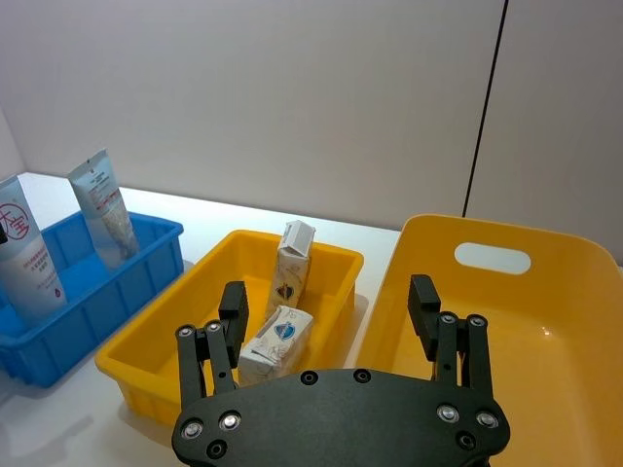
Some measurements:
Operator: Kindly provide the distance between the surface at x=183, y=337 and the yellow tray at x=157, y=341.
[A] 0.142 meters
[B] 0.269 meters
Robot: B
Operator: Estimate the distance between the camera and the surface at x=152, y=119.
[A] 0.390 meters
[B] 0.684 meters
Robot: B
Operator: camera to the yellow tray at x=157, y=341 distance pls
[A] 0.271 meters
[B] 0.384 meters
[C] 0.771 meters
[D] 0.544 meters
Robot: B
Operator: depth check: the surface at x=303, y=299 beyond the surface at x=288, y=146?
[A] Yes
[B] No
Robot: B
